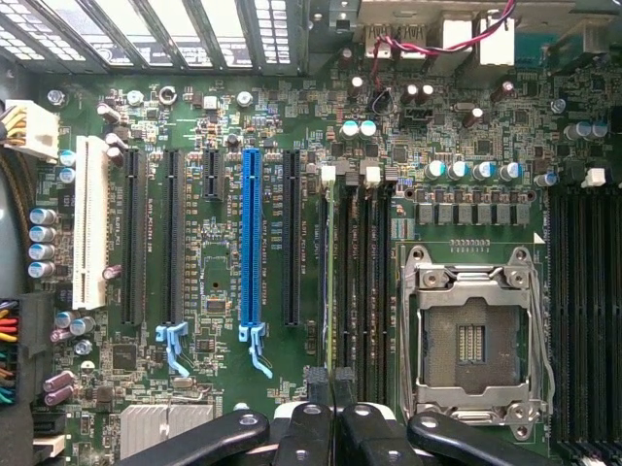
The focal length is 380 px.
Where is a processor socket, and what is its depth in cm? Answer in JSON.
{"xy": [471, 334], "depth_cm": 20.4}
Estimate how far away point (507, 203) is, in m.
0.21
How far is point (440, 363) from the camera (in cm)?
20.3
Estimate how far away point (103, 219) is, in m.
0.20
